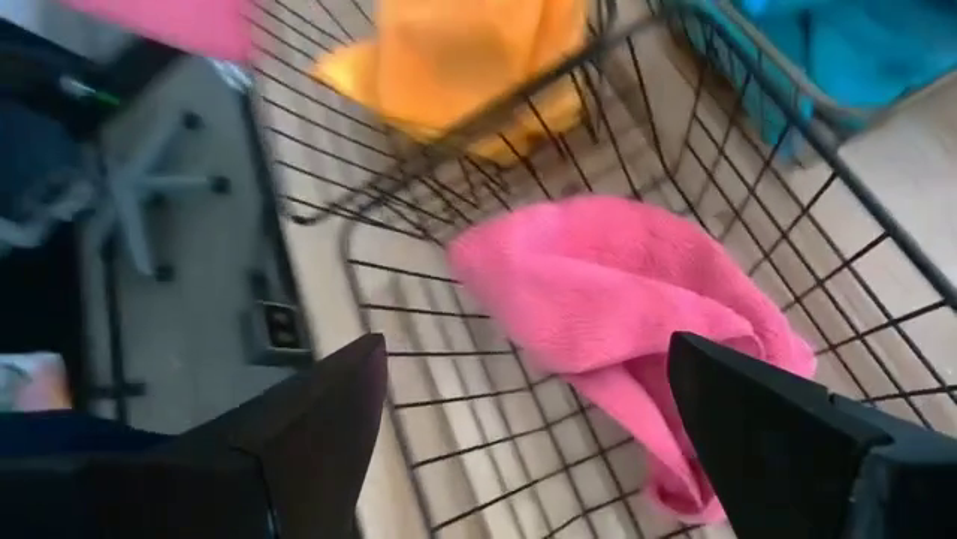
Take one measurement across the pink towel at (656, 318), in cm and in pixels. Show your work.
Real size: about 11.9 cm
Edge pixels: (578, 389), (727, 255)
Size in pixels = sqrt((727 - 578)^2 + (389 - 255)^2) = 200 px
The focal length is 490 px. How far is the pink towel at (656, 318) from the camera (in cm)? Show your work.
Distance = focal length * real size / size in pixels = 490 * 11.9 / 200 = 29.2 cm
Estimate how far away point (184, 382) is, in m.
1.659
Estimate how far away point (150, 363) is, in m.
1.755
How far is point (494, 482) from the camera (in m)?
0.337
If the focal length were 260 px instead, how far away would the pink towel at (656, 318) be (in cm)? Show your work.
Distance = focal length * real size / size in pixels = 260 * 11.9 / 200 = 15.5 cm
